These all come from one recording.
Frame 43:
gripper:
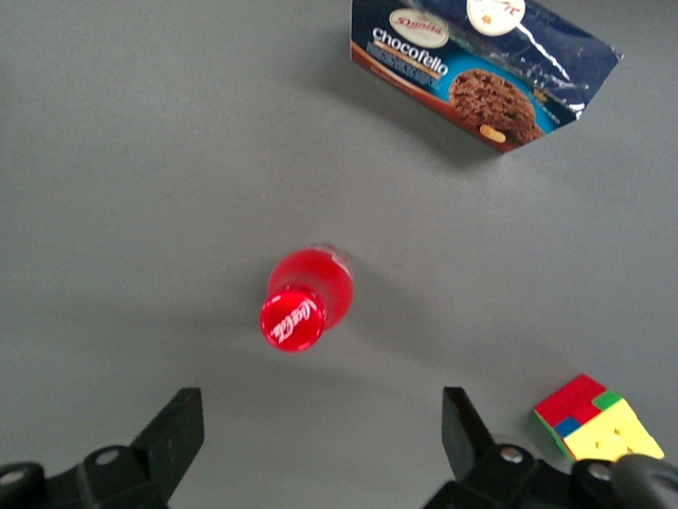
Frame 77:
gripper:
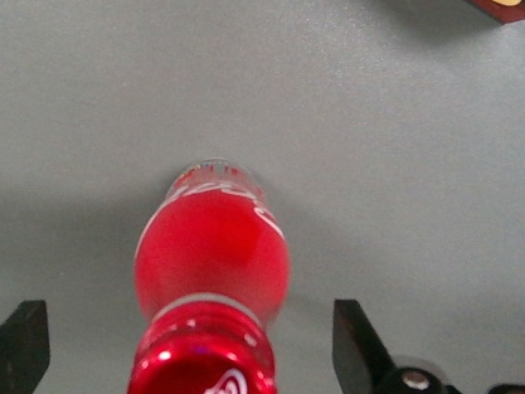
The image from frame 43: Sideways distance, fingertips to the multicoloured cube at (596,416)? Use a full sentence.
For the fingers to line up with the multicoloured cube at (596,416), the hand should shift 8.0 inches to the right.
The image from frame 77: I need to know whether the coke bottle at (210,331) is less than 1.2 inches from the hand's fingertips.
No
